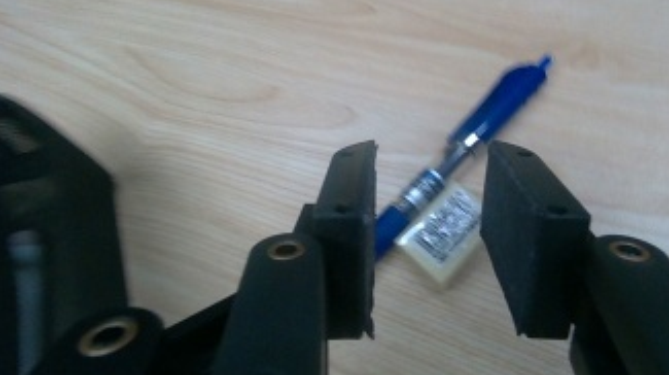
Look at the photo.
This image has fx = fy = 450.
To grasp the small labelled eraser, the gripper must open about 0.021 m.
A ruler laid along the small labelled eraser would read about 0.031 m.
In this photo, of the small labelled eraser and the blue pen, the one closer to the camera is the small labelled eraser.
